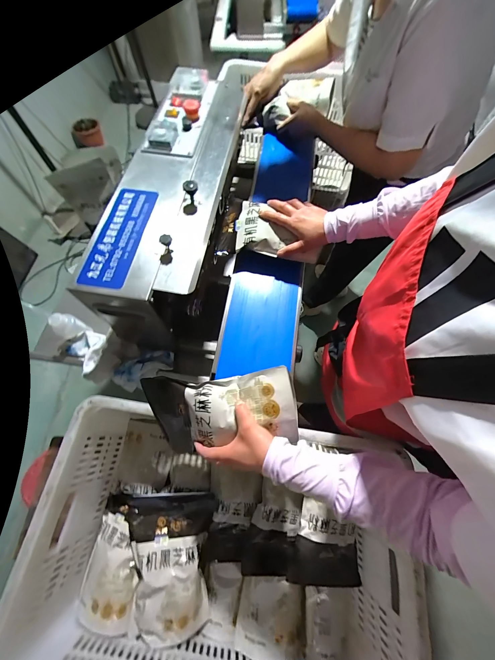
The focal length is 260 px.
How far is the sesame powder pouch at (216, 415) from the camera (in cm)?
39.9
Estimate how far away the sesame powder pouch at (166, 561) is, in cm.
51.9
